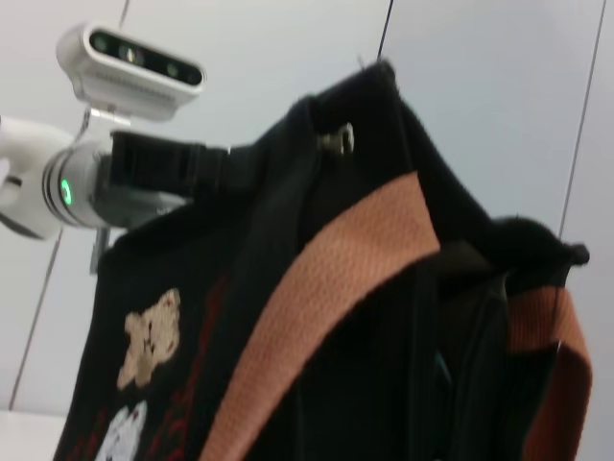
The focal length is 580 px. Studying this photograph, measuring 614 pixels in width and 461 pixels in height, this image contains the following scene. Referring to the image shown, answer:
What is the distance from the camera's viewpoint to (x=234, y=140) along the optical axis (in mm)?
888

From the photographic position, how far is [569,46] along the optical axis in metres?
0.70

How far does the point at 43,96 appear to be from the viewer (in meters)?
0.75

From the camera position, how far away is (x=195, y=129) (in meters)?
0.86

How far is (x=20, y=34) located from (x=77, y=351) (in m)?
0.41

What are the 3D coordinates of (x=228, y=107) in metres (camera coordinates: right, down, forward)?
(-0.128, -0.188, 0.880)

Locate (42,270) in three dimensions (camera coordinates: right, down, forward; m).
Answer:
(-0.352, 0.050, 0.762)

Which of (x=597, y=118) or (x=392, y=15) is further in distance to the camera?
(x=392, y=15)

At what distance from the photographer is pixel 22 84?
0.73 meters

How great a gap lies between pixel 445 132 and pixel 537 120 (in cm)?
14.9

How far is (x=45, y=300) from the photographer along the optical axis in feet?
2.51

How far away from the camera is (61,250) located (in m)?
0.78

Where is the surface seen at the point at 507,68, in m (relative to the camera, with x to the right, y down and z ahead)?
(0.255, -0.215, 0.774)

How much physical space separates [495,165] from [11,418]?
68.5 cm

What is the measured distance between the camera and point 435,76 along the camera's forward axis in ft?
2.90

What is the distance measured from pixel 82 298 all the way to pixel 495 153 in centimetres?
58.2

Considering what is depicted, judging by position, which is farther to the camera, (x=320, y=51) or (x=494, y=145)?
(x=320, y=51)

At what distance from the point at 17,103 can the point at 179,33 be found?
0.24 m

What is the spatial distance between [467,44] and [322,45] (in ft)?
0.78

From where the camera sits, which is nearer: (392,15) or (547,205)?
(547,205)

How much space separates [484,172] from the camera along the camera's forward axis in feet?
2.50
